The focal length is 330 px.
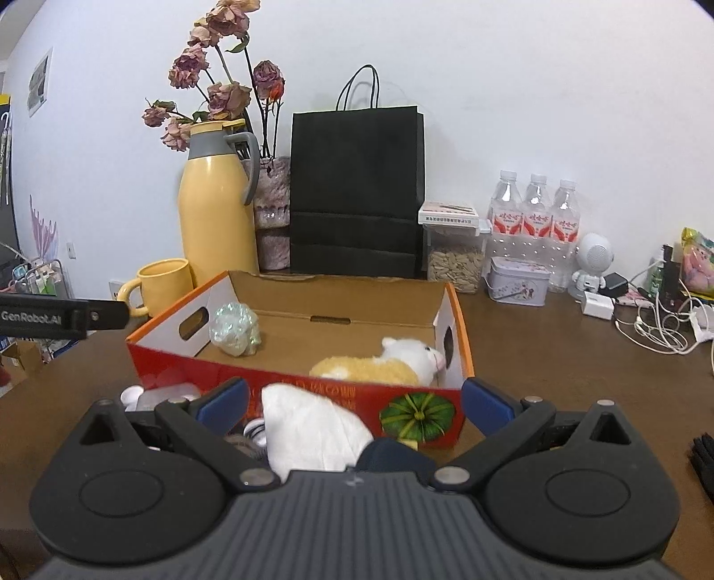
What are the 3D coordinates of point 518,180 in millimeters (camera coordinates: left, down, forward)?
(-322, -234, 575)

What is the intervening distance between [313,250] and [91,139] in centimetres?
113.2

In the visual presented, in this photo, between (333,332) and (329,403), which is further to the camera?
(333,332)

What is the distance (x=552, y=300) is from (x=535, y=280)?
0.078 metres

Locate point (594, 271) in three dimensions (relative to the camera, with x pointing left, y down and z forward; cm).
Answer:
(-46.7, -5.4, 53.3)

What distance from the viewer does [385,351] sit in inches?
12.53

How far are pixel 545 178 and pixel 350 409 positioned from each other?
0.555 m

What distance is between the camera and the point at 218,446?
65 millimetres

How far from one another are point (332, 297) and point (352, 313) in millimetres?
35

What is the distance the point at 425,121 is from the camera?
0.591 metres

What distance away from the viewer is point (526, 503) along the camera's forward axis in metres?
0.044

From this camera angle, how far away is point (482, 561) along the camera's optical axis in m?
0.034

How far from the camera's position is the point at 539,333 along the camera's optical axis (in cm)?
43.9

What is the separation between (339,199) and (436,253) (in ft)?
0.662

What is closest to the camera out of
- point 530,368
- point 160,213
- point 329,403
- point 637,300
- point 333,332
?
point 329,403

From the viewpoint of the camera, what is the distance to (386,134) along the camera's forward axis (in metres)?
0.523

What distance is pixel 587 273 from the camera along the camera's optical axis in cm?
54.7

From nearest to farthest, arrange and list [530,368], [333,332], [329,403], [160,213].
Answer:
[329,403]
[530,368]
[333,332]
[160,213]

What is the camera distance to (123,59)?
72.7 cm

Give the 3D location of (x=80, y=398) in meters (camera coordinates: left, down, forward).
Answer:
(0.331, 0.120, 0.284)

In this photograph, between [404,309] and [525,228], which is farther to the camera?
[525,228]

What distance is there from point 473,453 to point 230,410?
0.290 feet

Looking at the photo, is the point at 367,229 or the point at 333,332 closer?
the point at 333,332
